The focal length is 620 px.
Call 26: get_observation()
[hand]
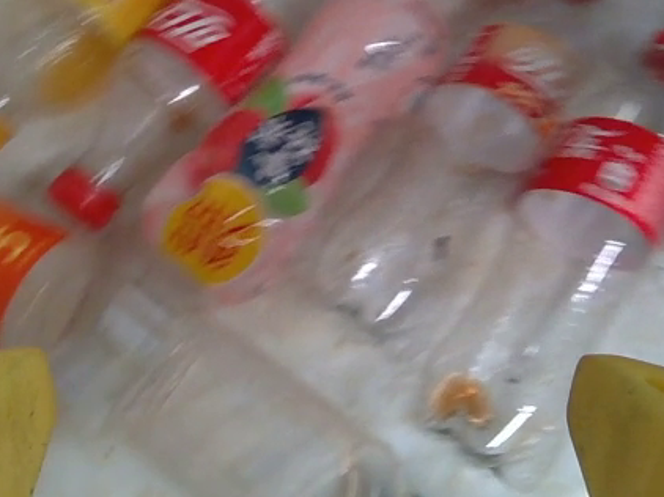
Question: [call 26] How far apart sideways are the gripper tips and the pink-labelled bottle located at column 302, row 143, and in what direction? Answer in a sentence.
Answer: Taken left-right from the claw, the pink-labelled bottle located at column 302, row 143 is located 0.4 cm to the left.

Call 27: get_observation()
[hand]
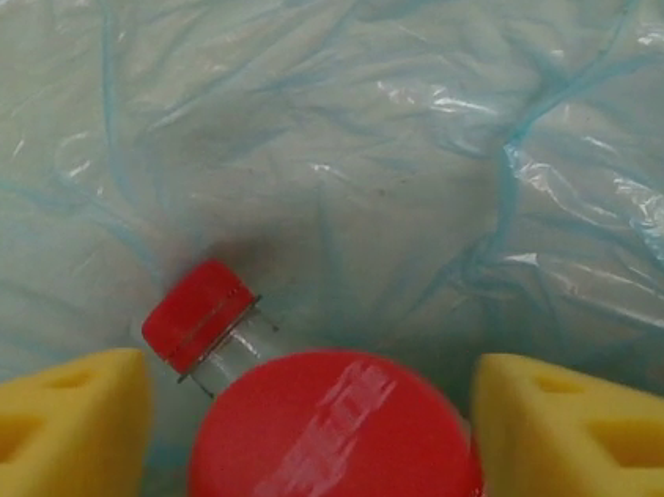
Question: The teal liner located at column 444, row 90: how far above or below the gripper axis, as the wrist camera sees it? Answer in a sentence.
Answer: The TCP, moving up or down in the tool frame to center on the teal liner located at column 444, row 90, needs to go 2.6 cm up.

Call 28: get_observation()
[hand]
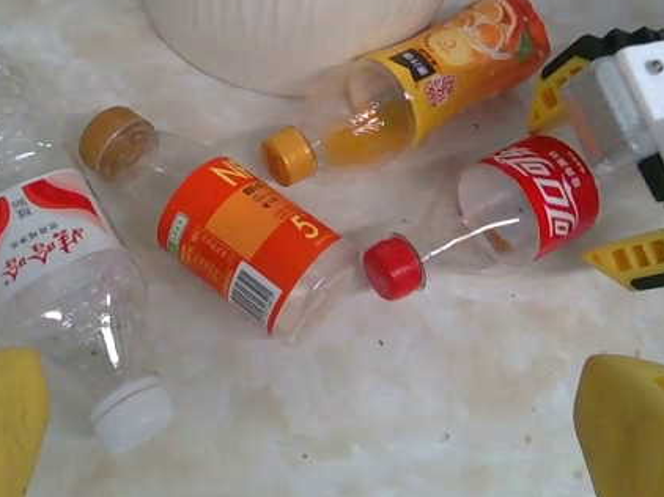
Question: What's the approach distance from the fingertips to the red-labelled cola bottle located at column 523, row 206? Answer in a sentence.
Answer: Measured along the approach axis, the fingertips are short of the red-labelled cola bottle located at column 523, row 206 by 20.2 cm.

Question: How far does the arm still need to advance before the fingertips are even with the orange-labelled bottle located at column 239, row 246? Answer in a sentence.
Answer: The approach depth from the fingertips to the orange-labelled bottle located at column 239, row 246 is about 16.8 cm.

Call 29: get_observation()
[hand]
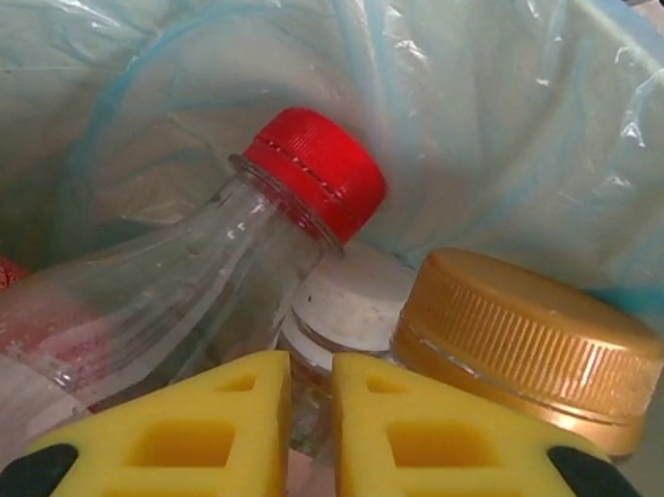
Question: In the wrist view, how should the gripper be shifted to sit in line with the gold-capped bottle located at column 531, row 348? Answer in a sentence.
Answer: For the TCP to aim directly at the gold-capped bottle located at column 531, row 348, the required in-plane correction is 2.9 cm to the right and 1.2 cm up.

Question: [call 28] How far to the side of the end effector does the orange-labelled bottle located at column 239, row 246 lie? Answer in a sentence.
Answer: In the left-right direction, the orange-labelled bottle located at column 239, row 246 is displaced from the claw by 3.3 cm to the left.

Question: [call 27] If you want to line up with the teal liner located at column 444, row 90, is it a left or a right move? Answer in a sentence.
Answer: The teal liner located at column 444, row 90 is positioned to the gripper's right.

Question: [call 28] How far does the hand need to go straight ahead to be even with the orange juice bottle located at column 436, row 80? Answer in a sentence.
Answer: The axial distance from the jaws to the orange juice bottle located at column 436, row 80 is 27.4 cm.

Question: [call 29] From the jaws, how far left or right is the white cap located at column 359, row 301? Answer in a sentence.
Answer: Centering the tool tip on the white cap located at column 359, row 301 calls for a sideways translation of 1.0 cm to the right.

